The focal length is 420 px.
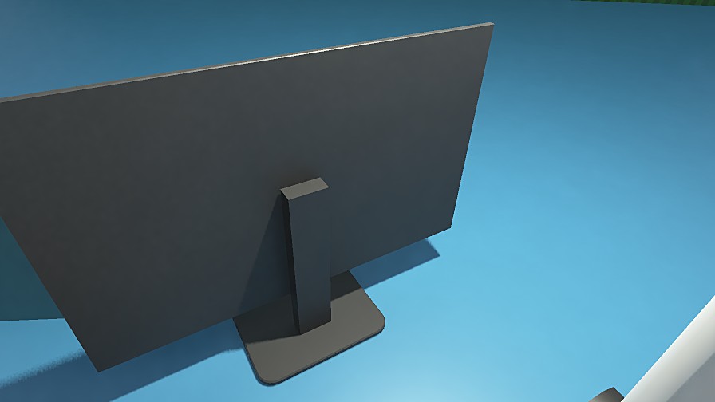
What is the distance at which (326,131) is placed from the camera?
0.517 metres

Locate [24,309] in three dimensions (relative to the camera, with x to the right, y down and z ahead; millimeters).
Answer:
(-531, 172, 678)

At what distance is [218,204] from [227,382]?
0.290m

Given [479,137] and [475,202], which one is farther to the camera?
[479,137]

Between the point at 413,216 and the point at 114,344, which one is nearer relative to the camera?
the point at 114,344

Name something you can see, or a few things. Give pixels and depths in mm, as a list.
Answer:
- monitor (240, 192): 501 mm

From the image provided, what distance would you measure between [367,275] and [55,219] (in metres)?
0.507

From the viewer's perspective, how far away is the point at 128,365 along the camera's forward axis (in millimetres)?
635

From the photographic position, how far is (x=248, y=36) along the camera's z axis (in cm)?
193.1

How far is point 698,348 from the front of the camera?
0.910 ft

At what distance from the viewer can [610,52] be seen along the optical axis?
1894 mm

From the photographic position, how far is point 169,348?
0.659 metres

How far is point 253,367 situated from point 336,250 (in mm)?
213

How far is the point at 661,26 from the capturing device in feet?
7.434

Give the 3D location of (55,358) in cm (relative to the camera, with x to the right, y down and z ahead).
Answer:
(-45.6, 23.8, 64.1)

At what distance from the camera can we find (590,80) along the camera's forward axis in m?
1.610

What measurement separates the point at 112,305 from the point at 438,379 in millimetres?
451

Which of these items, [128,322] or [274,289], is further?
[274,289]
